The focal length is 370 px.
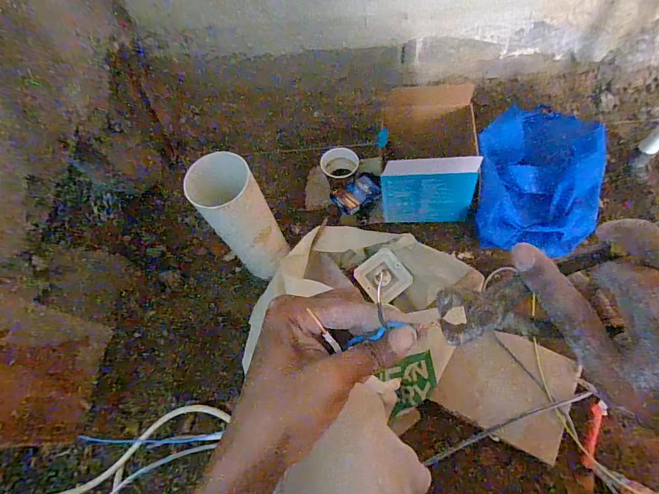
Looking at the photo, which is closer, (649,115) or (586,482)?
(586,482)

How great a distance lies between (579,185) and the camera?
0.695m

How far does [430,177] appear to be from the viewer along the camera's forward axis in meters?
0.676

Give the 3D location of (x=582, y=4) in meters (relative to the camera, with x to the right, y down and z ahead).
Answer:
(0.501, -0.477, 0.686)

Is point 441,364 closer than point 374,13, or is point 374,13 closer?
point 441,364

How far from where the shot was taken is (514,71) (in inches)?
32.06

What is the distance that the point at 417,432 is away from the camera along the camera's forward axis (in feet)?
1.994

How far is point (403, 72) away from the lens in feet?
2.730

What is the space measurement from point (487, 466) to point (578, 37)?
2.829ft

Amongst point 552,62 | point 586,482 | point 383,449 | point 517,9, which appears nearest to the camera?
point 383,449

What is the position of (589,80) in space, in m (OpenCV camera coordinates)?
(0.608, -0.387, 0.810)

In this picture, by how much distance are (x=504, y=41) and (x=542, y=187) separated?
1.085 feet

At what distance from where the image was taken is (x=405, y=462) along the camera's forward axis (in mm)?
390

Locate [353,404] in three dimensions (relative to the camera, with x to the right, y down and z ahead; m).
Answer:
(0.028, 0.170, 0.400)

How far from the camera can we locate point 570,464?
0.550m

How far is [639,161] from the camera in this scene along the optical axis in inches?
28.87

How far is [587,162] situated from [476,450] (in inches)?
22.89

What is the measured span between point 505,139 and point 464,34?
241 mm

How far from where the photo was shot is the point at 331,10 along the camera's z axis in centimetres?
75.6

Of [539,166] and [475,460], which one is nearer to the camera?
[475,460]

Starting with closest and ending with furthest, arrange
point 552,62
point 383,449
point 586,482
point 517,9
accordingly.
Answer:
point 383,449 < point 586,482 < point 517,9 < point 552,62

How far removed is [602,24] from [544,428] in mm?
796

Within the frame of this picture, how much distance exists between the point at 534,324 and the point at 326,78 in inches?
30.40
